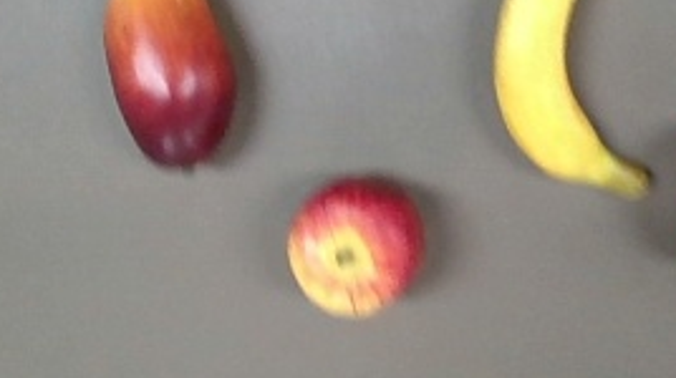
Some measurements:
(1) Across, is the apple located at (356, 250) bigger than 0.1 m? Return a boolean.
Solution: false
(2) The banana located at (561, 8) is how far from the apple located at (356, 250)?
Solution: 0.161 m
